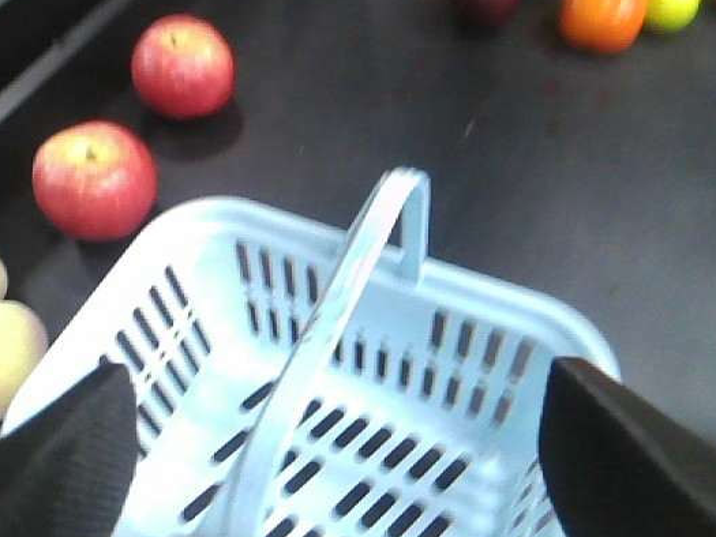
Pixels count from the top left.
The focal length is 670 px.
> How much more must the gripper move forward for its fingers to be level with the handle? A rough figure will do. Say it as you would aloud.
One hundred nineteen millimetres.
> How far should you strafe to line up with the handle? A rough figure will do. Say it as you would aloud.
Left by one millimetre.
